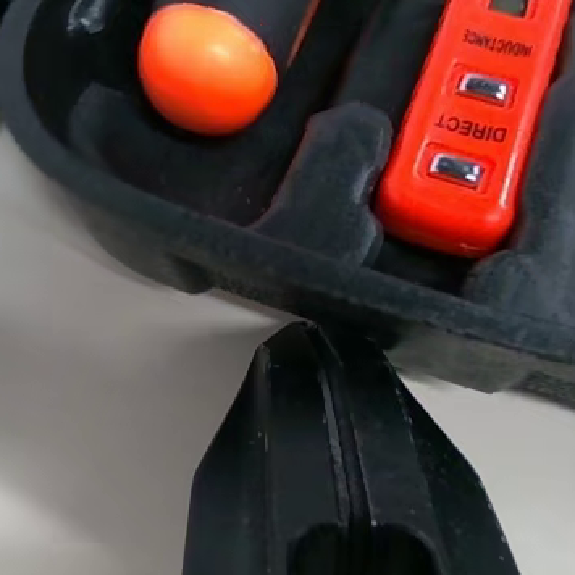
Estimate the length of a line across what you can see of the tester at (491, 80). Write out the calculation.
True size: about 1.7 cm
Edge pixels: (425, 63), (543, 95)
Apparent size = sqrt((543 - 425)^2 + (95 - 63)^2) = 122 px
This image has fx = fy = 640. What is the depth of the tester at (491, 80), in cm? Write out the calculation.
Depth = focal length * true size / apparent size = 640 * 1.7 / 122 = 8.9 cm
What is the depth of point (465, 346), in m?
0.069
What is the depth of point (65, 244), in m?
0.108
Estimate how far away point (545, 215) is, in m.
0.083
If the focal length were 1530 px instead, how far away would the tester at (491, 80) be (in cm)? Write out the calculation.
Depth = focal length * true size / apparent size = 1530 * 1.7 / 122 = 21.3 cm
